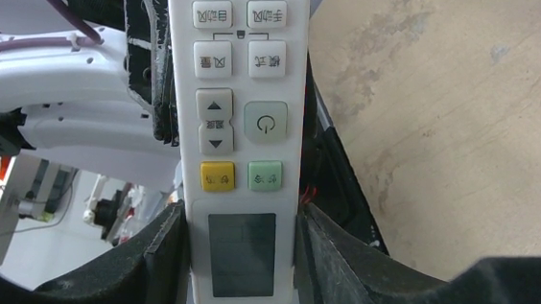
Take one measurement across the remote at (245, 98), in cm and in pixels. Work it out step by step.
True size ~ 3.5 cm
Endpoints: (176, 98), (303, 98)
Apparent size = 303 - 176 = 127 px
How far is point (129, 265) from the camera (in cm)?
8.1
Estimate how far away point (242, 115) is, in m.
0.116
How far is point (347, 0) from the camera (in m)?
0.582
